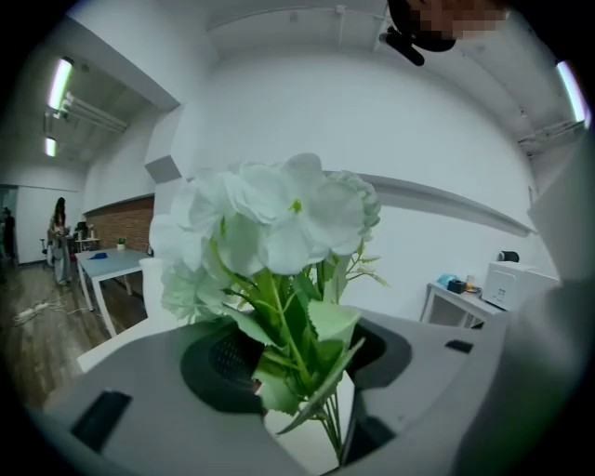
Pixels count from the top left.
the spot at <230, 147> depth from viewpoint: 84.4 centimetres
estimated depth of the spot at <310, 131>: 78.5 centimetres
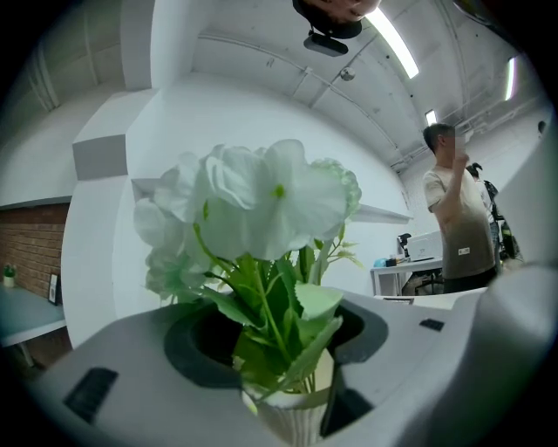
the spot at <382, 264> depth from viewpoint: 125.5 centimetres
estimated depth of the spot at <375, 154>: 241.8 centimetres
